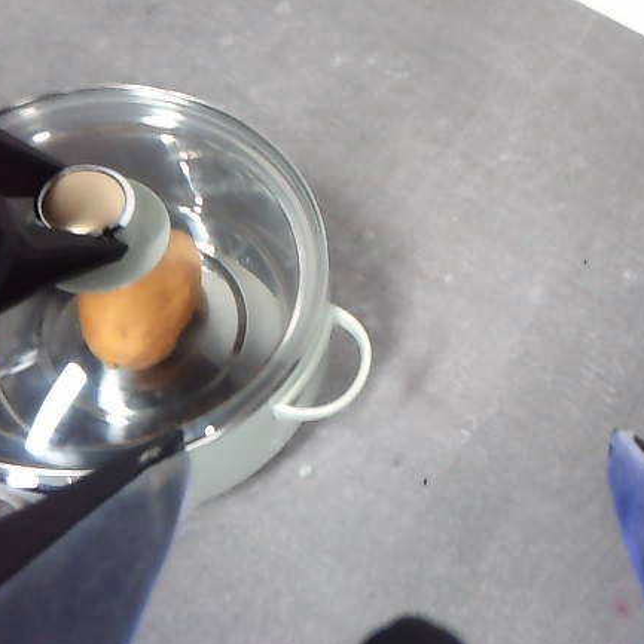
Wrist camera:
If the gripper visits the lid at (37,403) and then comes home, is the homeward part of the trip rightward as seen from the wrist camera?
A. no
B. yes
B. yes
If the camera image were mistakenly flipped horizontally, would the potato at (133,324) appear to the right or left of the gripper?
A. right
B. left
A. right
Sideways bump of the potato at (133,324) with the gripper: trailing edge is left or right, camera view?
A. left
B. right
B. right
